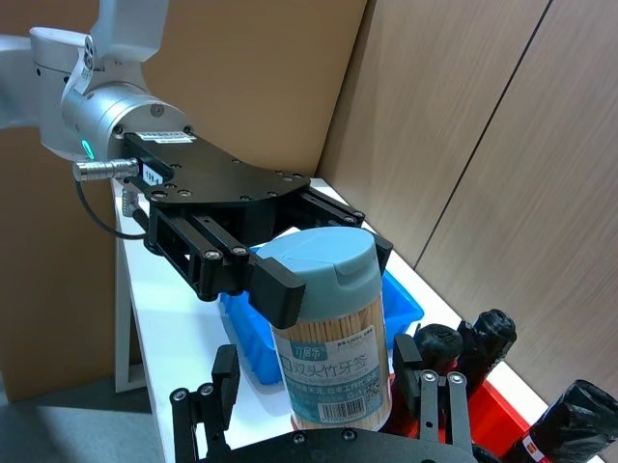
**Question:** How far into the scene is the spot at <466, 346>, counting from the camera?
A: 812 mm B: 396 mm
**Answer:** B

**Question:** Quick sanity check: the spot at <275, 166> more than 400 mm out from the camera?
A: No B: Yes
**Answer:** B

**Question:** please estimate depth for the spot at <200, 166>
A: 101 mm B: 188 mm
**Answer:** B

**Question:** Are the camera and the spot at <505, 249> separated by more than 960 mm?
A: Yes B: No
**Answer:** B

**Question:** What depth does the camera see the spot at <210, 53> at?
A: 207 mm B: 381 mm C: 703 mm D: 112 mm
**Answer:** C

